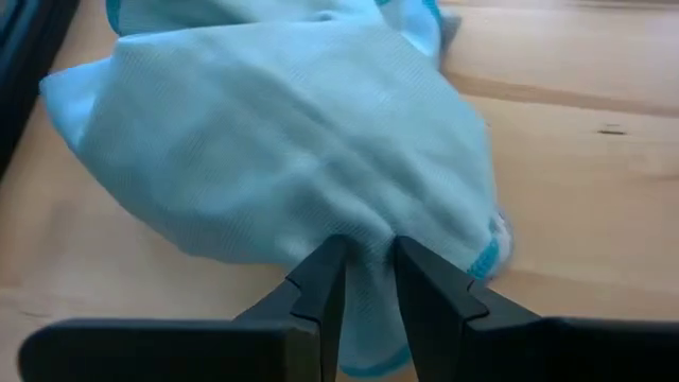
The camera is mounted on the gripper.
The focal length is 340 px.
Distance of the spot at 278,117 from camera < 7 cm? nope
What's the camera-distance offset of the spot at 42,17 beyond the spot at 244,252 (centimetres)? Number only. 9.7
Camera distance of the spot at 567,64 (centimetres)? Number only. 18.8
